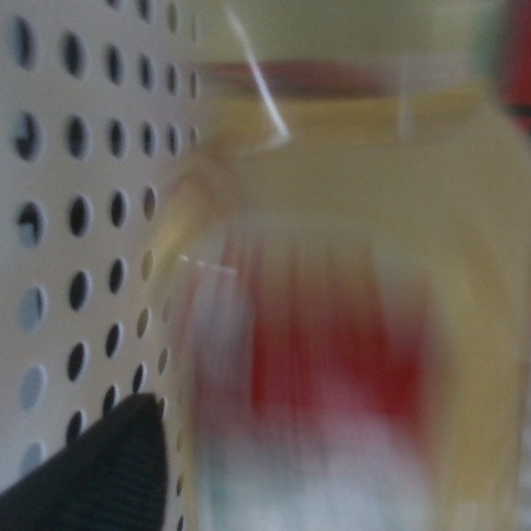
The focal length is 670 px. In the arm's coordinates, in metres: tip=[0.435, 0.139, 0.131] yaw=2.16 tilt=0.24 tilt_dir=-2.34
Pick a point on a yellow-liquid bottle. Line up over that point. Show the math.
Yellow-liquid bottle: pixel (363, 266)
Spot straight below the gripper: (379, 324)
Gap right in the image ≈ -0.004 m
Gap up in the image ≈ 0.019 m
Image right, in the arm's axes = (cos(yaw), sin(yaw)) = (cos(2.16), sin(2.16)) = (-0.556, 0.831)
Image up, in the arm's axes = (-sin(yaw), cos(yaw)) = (-0.831, -0.556)
Move = gap right × image right + gap up × image up = -0.004 × (-0.556, 0.831) + 0.019 × (-0.831, -0.556) = (-0.014, -0.014) m
New position = tip + move = (0.435, 0.139) + (-0.014, -0.014) = (0.421, 0.125) m
Distance to move = √((-0.014)² + (-0.014)²) = 0.01980 m
Lined up to begin with (within 0.02 m)? 0.01980 < 0.02, so yes
